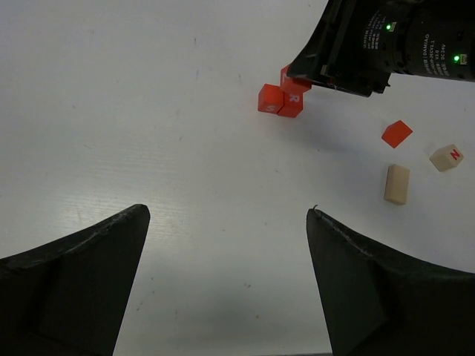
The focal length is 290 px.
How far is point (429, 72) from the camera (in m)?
0.209
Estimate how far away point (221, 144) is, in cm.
40.6
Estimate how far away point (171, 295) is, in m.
0.348
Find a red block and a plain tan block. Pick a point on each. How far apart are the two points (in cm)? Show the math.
Red block: at (271, 96), depth ≈ 40.7 cm
Plain tan block: at (398, 174), depth ≈ 45.4 cm
Gap in the image plane ≈ 23.2 cm
Depth gap = 45.4 - 40.7 = 4.7 cm
Distance = √(gap in the image plane² + depth gap²) = √(23.2² + 4.7²) = 23.7 cm
